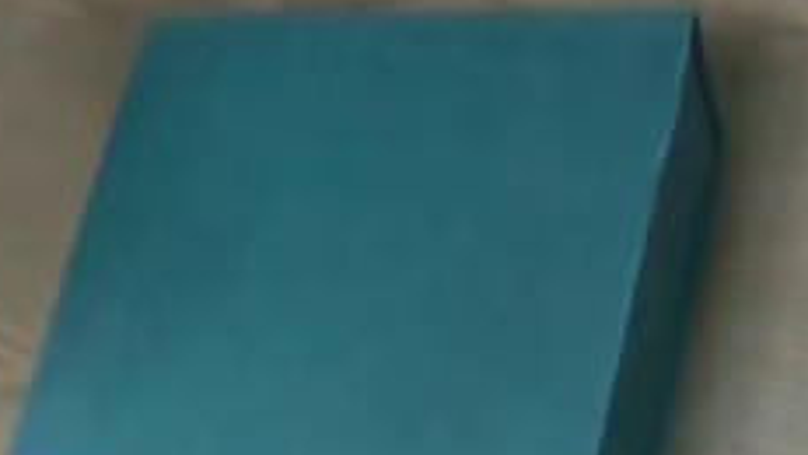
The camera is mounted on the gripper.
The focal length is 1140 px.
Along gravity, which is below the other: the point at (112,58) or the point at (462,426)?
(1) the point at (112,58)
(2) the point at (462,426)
(1) the point at (112,58)
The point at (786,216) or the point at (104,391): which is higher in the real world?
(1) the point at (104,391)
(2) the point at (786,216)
(1) the point at (104,391)
